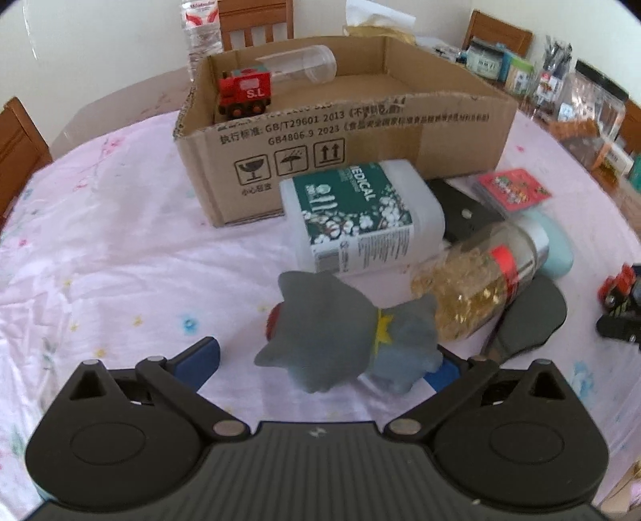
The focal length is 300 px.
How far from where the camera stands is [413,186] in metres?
0.159

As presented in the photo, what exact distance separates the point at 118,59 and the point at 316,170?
1.269 meters

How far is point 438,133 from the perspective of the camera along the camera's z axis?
18.0cm

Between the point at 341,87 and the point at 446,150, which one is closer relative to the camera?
the point at 446,150

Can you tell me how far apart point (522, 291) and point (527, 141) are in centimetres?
26.1

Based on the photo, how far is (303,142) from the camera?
16.2 cm

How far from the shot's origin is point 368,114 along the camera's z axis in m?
0.157

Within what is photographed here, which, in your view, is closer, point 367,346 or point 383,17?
point 367,346

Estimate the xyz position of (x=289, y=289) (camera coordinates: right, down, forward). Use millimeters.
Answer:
(-12, 9, 129)

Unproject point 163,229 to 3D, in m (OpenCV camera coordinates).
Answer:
(-0.113, -0.029, 0.198)

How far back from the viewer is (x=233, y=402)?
13.3cm

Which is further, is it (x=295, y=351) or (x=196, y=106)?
(x=196, y=106)

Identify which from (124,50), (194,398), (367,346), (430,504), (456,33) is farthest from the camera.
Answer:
(456,33)

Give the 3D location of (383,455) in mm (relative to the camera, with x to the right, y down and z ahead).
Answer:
(13, 37, 50)

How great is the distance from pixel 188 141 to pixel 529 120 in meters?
0.464

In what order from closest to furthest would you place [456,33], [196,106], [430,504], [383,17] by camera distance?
1. [430,504]
2. [196,106]
3. [383,17]
4. [456,33]

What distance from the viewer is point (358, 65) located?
0.337m

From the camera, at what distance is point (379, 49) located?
12.76 inches

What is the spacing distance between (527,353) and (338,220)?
13.7 centimetres

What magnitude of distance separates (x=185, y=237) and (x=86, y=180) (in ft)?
0.607

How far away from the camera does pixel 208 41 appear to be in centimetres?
34.3

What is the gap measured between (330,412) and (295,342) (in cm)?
4.3

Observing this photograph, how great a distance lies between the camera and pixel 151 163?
0.825 feet
